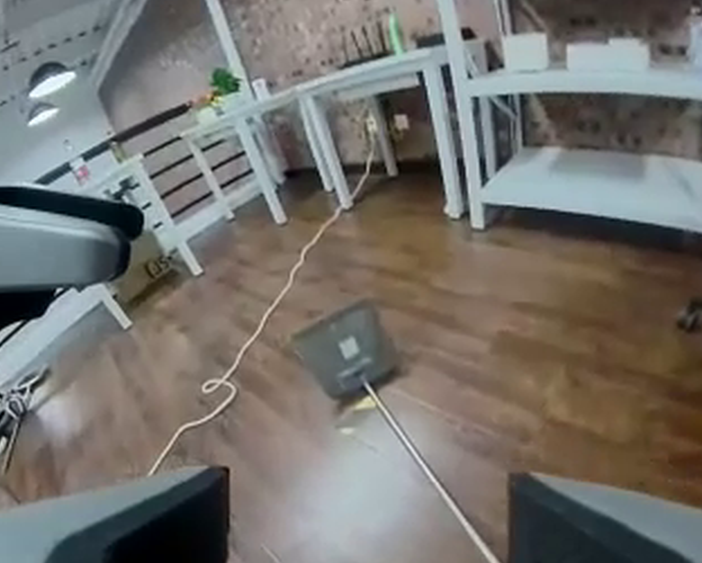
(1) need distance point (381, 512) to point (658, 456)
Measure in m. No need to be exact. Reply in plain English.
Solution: Just about 0.6 m.
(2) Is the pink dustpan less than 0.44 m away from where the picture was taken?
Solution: I don't see any pink dustpan in this image.
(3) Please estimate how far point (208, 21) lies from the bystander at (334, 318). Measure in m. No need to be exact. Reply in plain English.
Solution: The camera can't see the bystander from here.
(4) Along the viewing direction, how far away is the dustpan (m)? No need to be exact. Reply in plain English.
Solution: I'd say 0.9 m.
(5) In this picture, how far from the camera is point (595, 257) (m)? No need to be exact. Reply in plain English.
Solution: The camera is 1.1 m from point (595, 257).
